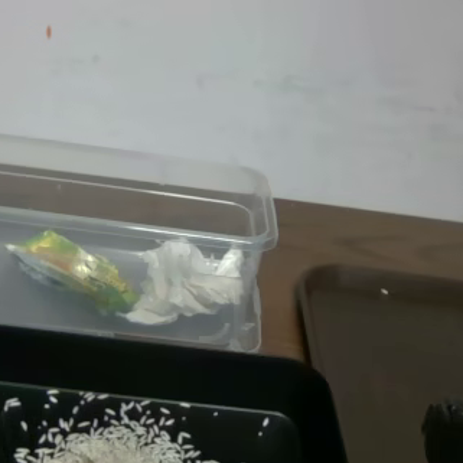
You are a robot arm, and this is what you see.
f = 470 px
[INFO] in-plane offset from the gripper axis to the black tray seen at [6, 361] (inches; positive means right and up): (-5.2, -4.7)
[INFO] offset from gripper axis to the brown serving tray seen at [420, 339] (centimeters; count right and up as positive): (17.6, -16.4)
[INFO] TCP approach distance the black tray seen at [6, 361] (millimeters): 170
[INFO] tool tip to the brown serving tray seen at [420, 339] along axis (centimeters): 25.8
